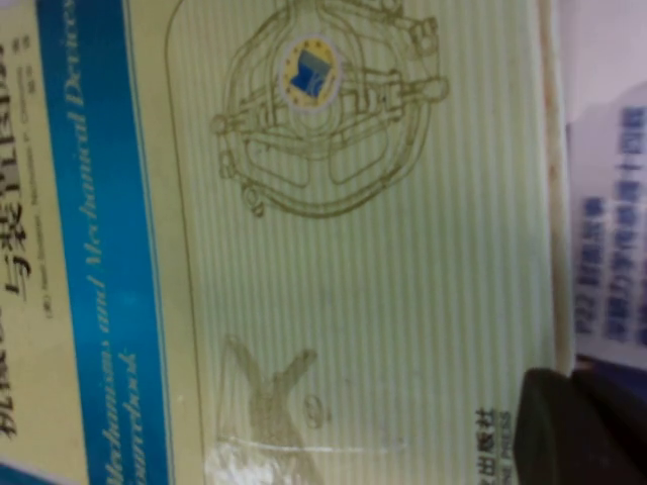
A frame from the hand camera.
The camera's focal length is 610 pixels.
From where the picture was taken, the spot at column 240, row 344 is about 16.8 centimeters away.
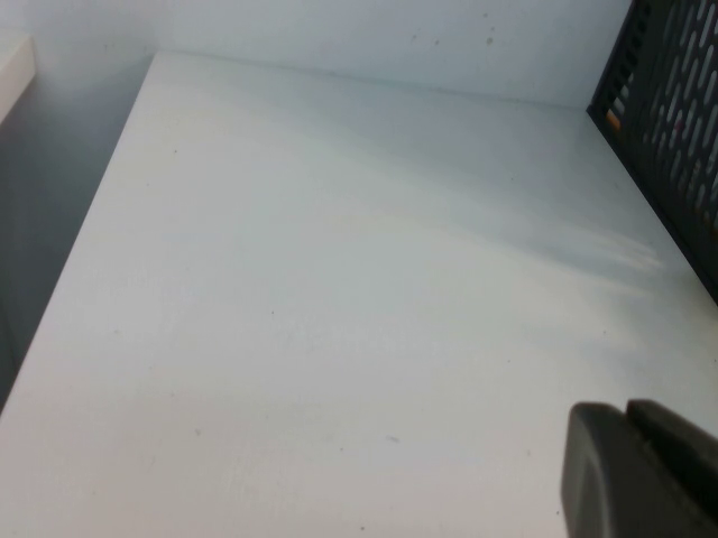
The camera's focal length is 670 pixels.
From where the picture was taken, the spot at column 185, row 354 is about 30.7 centimeters away.
